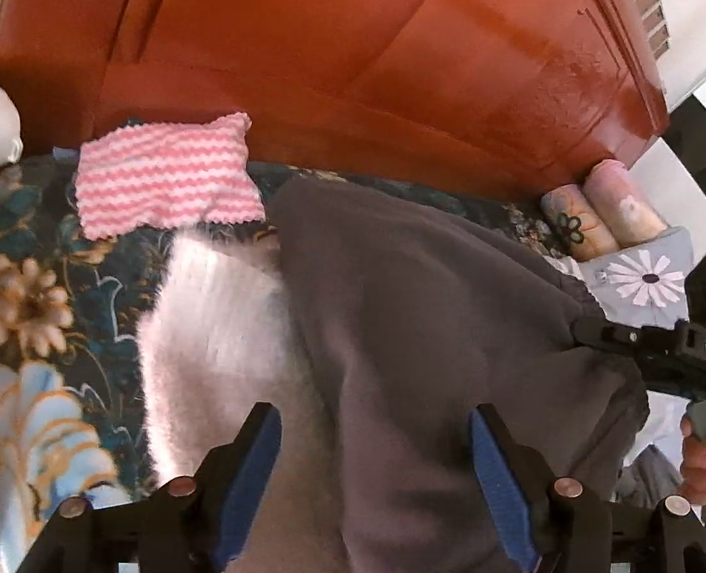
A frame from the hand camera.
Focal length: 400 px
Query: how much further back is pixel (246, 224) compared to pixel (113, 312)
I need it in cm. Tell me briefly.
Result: Looks like 14.3cm.
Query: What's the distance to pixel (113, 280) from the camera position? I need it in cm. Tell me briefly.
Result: 30.1cm, roughly.
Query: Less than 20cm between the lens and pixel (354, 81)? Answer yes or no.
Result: No.
